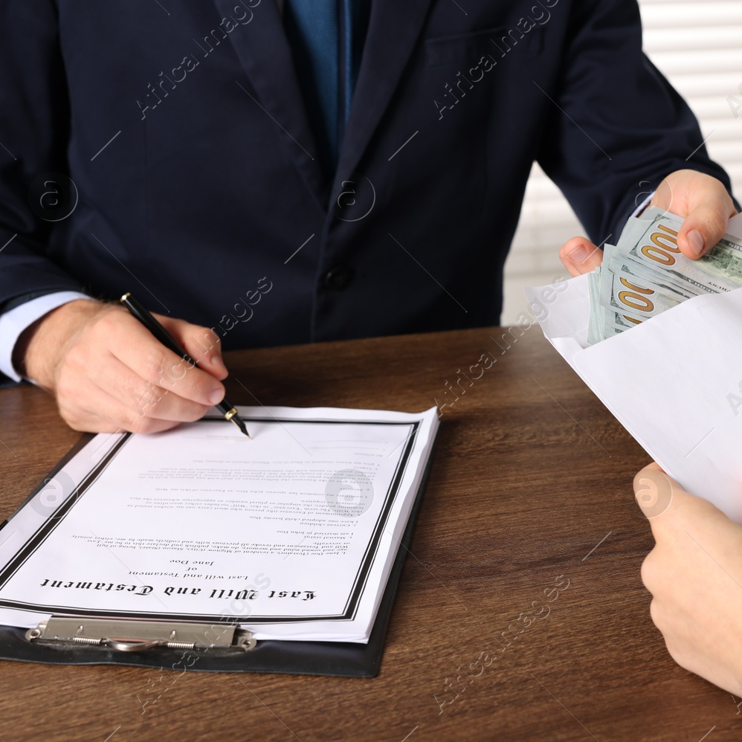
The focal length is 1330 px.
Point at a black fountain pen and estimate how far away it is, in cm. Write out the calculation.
Location: (175, 349)
Endpoints: (124, 294), (250, 436)
Span in the image = √((250 − 124)² + (436 − 294)²) = 190 px
Real span ≈ 9.9 cm
Depth = focal length × real span / span in the image = 1330 × 9.9 / 190 = 69.3 cm
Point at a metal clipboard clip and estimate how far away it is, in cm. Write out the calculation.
Location: (139, 635)
Endpoints: (24, 633), (253, 638)
Span in the image = √((253 − 24)² + (638 − 633)²) = 229 px
Real span ≈ 9.1 cm
Depth = focal length × real span / span in the image = 1330 × 9.1 / 229 = 52.9 cm
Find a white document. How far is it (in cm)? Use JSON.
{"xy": [216, 528], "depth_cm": 59.1}
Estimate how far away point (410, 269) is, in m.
0.92
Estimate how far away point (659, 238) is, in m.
0.68
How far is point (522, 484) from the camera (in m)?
0.64
